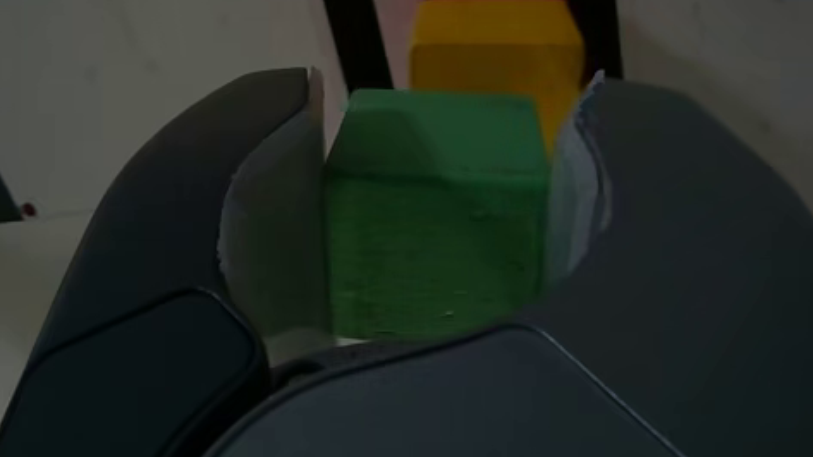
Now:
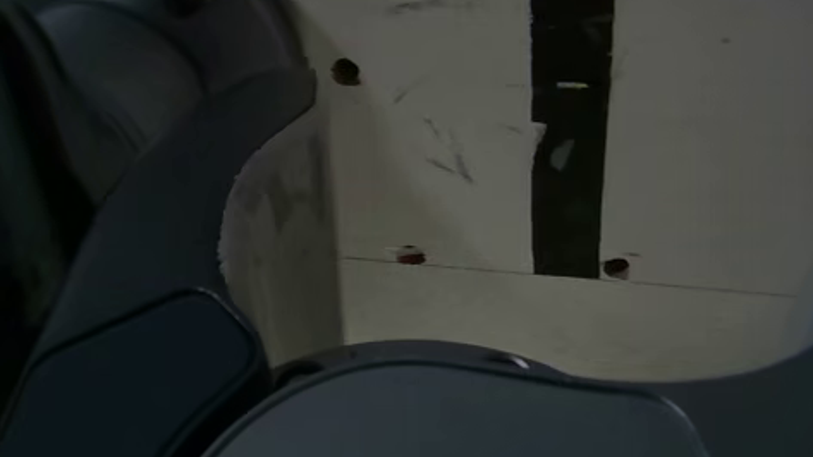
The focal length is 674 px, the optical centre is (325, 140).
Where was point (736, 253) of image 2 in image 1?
[76, 184]
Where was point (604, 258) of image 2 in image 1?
[19, 204]
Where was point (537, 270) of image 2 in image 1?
out of view
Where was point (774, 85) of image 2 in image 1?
[25, 72]
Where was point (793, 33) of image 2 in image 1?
[15, 40]
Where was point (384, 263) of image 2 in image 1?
out of view
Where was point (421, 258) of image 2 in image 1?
out of view
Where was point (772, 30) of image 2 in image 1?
[5, 40]
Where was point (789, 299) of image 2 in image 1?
hidden
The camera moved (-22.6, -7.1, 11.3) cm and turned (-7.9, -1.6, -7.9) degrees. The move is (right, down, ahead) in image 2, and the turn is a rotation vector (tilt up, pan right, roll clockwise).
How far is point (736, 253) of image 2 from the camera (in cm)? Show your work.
Match in image 1: (76, 184)
Lens distortion: small
Corrected for the turn = (76, 184) rotated by (7.9, 1.6, 7.9) degrees = (99, 58)
Shift in x = 99 - 736 = -637 px
Pixels from centre = 99 - 325 = -226 px
Depth = (focal length * move right - pixels from centre * move ahead) / shift = (674 * (-22.6) - (-226) * 11.3) / (-637) = (-15232.4 - (-2553.8)) / (-637) = -12678.6 / (-637) = 19.9 cm
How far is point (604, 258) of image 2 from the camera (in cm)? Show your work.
Match in image 1: (19, 204)
Lens distortion: small
Corrected for the turn = (19, 204) rotated by (7.9, 1.6, 7.9) degrees = (42, 70)
Shift in x = 42 - 604 = -562 px
Pixels from centre = 42 - 325 = -283 px
Depth = (focal length * move right - pixels from centre * move ahead) / shift = (674 * (-22.6) - (-283) * 11.3) / (-562) = (-15232.4 - (-3197.9)) / (-562) = -12034.5 / (-562) = 21.4 cm
